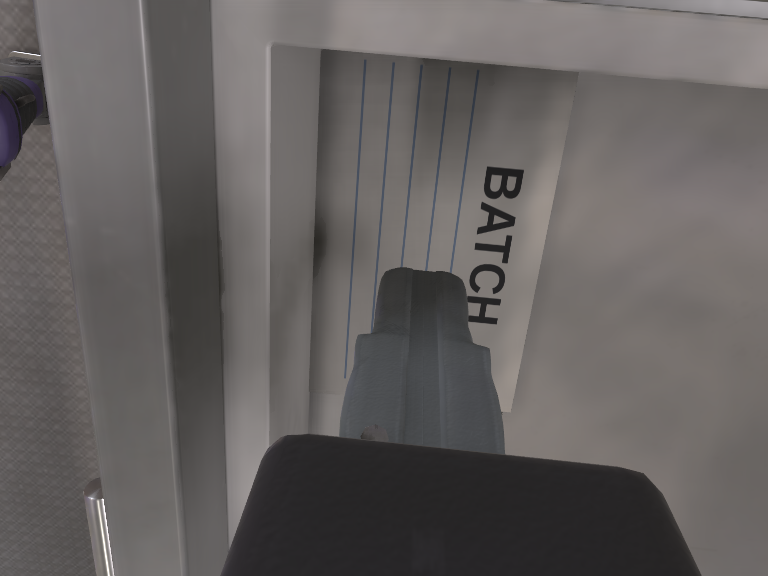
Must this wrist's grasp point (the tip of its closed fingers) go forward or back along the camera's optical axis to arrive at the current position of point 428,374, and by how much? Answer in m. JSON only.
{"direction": "back", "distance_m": 0.049}

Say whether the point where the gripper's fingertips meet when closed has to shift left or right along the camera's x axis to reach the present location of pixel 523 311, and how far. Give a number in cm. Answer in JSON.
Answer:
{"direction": "right", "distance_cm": 3.8}

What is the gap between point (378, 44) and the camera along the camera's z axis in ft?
0.401

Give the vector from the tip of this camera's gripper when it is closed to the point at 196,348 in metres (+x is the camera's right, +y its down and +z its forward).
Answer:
(-0.050, 0.010, -0.033)

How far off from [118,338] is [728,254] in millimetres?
187

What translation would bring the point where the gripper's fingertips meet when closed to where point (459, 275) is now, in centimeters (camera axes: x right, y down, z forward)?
(1.6, -0.7, 4.6)

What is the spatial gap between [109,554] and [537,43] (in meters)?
0.222

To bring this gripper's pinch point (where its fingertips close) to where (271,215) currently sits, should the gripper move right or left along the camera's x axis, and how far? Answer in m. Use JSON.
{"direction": "left", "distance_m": 0.035}

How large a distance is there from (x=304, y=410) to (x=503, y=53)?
0.151 metres

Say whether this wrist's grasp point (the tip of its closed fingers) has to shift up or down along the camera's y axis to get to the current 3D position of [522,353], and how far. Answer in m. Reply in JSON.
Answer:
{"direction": "down", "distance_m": 0.021}

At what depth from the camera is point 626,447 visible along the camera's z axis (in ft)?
0.796

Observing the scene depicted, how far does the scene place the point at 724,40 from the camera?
11.8cm

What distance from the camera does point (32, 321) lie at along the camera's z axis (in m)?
1.092

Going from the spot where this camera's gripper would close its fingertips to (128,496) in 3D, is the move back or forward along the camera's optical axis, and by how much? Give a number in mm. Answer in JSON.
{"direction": "back", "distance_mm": 33}

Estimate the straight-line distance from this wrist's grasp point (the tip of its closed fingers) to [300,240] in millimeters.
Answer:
41

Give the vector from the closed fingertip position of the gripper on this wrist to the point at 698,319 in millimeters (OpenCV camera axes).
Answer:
(99, 8, 50)

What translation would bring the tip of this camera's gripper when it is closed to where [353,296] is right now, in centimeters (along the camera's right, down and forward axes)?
(-2.0, 0.0, 5.2)

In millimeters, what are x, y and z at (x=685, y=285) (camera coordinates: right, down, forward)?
(102, -1, 213)

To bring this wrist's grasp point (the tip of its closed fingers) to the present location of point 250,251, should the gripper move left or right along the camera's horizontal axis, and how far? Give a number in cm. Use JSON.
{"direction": "left", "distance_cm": 4.0}

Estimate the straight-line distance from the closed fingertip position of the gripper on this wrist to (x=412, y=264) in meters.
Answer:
0.046
